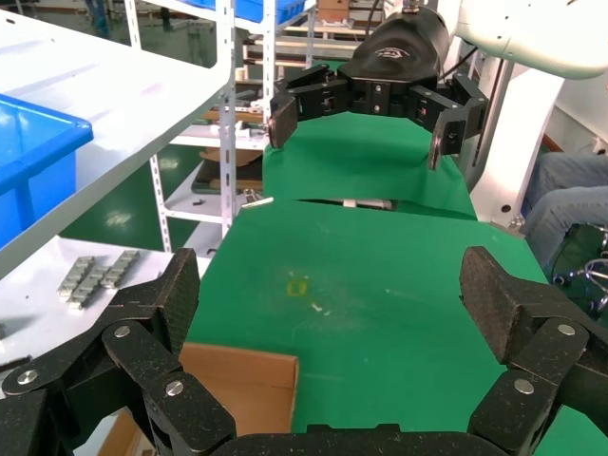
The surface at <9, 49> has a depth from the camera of 60.6 cm.
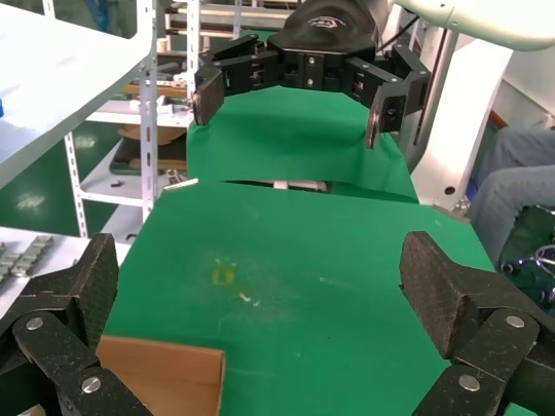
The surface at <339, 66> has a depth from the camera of 31.0 cm.
